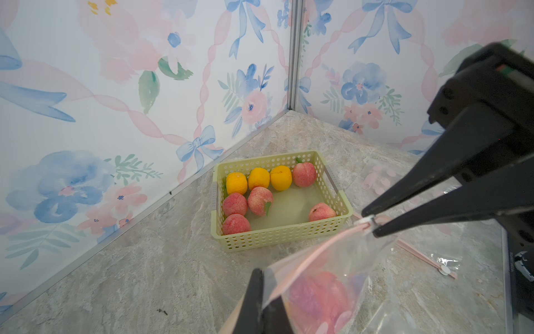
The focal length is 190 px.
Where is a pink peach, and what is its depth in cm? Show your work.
Position in the image: (260, 197)
Edges: (255, 213), (264, 187)
Span in pixels = √((264 − 255)² + (213 − 187)²) = 28 px
Real span ≈ 6.3 cm
Distance = focal length × real span ÷ span in pixels = 190 × 6.3 ÷ 28 = 42.8 cm
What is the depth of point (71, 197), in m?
0.39
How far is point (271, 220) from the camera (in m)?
0.47
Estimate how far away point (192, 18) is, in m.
0.44
